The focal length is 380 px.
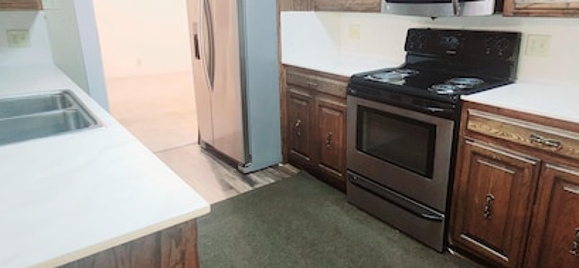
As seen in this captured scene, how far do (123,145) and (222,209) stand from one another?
56.0 inches

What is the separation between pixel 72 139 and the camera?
1.27 metres

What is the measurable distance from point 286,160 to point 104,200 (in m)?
2.36

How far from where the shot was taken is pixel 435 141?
6.15ft

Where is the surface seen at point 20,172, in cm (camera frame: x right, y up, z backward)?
(-70, -10, -105)

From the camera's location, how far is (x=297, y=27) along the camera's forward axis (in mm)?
2995

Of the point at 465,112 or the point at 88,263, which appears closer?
the point at 88,263

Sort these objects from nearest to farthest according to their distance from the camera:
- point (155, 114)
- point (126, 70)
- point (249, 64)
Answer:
point (249, 64) → point (155, 114) → point (126, 70)

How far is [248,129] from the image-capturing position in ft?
9.78

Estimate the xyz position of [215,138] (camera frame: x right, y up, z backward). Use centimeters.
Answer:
(-62, -3, -334)

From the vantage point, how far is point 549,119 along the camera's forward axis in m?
1.47

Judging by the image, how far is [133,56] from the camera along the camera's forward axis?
695 cm

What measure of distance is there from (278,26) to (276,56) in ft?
0.75

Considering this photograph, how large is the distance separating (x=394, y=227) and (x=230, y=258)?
3.14ft

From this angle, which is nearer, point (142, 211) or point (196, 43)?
point (142, 211)

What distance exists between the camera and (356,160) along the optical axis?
2.38m

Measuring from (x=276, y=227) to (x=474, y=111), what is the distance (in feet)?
4.25

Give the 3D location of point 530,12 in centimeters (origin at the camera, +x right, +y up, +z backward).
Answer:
(112, 57, -167)

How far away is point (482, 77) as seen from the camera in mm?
2108

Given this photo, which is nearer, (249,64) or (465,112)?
(465,112)

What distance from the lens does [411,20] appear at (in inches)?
97.4

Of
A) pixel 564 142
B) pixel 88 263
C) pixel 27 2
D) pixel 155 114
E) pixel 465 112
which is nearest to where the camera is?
pixel 88 263

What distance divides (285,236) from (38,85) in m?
1.51
